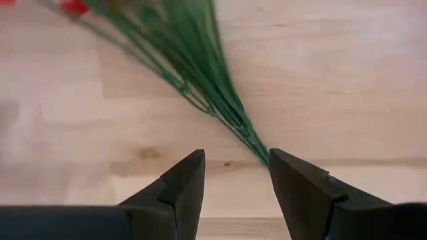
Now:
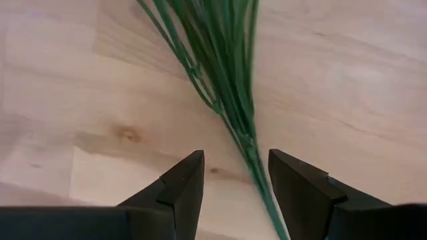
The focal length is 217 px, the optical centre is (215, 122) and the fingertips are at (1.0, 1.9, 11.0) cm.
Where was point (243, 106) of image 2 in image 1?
[232, 104]
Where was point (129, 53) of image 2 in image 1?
[131, 90]
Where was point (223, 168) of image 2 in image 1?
[234, 160]
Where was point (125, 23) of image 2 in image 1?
[121, 68]
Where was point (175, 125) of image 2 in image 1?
[184, 136]
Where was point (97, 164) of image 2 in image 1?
[132, 184]
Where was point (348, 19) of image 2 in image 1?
[298, 5]
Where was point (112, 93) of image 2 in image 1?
[128, 124]
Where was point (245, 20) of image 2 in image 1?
[210, 36]
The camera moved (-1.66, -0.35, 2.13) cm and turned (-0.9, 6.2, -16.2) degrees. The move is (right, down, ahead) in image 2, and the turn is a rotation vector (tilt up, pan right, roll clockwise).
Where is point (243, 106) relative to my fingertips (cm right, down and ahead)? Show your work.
Same point in image 1: (232, 104)
Lens distortion: small
With the camera's turn undone = (232, 104) rotated by (0.9, -6.2, 16.2) degrees = (214, 103)
Disparity in x = 214 - 243 = -29 px
Pixels from centre = 214 - 215 = -1 px
Depth = (focal length * move right - pixels from centre * move ahead) / disparity = (217 * (-1.66) - (-1) * 2.13) / (-29) = (-360.22 - (-2.13)) / (-29) = -358.09 / (-29) = 12.3 cm
Right of the camera = (x - centre x) * depth / focal length = (243 - 215) * 12.3 / 217 = 1.6 cm
Down from the camera = (y - centre y) * depth / focal length = (106 - 122) * 12.3 / 217 = -0.9 cm
From the fingertips = (right, down, depth) - fingertips = (1.6, -0.9, 12.3) - (1.0, 1.9, 11.0) = (0.6, -2.8, 1.3) cm
If I closed now, would that point be between the fingertips? no
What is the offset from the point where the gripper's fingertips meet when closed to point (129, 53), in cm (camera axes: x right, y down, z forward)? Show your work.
Same point in image 1: (131, 90)
Lens distortion: small
With the camera's turn undone = (131, 90) rotated by (0.9, -6.2, 16.2) degrees = (116, 58)
Disparity in x = 116 - 129 = -13 px
Pixels from centre = 116 - 215 = -99 px
Depth = (focal length * move right - pixels from centre * move ahead) / disparity = (217 * (-1.66) - (-99) * 2.13) / (-13) = (-360.22 - (-210.87)) / (-13) = -149.35 / (-13) = 11.5 cm
Right of the camera = (x - centre x) * depth / focal length = (129 - 215) * 11.5 / 217 = -4.6 cm
Down from the camera = (y - centre y) * depth / focal length = (53 - 122) * 11.5 / 217 = -3.7 cm
From the fingertips = (right, down, depth) - fingertips = (-4.6, -3.7, 11.5) - (1.0, 1.9, 11.0) = (-5.6, -5.6, 0.5) cm
If I closed now, would that point be between the fingertips? no
